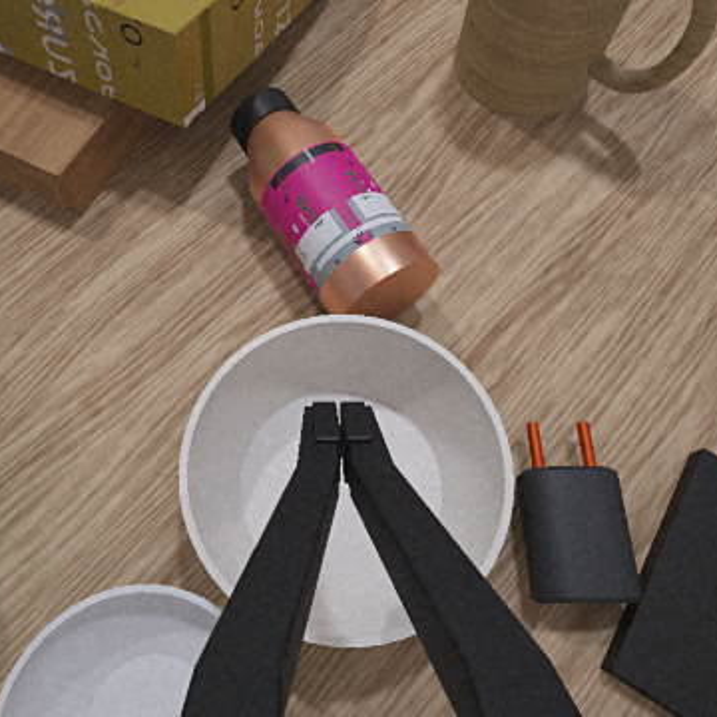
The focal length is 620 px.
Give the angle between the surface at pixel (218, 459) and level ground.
about 65°
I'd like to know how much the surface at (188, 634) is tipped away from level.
about 34°
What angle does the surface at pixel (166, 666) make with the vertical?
about 89°
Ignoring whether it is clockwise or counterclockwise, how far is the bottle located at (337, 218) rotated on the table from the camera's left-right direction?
about 58°
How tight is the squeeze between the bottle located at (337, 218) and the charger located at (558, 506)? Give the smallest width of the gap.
about 0.066 metres
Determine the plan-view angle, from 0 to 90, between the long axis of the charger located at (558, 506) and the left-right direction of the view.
about 88°
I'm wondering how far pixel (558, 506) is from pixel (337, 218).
about 0.129 metres
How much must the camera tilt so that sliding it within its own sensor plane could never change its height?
about 23°
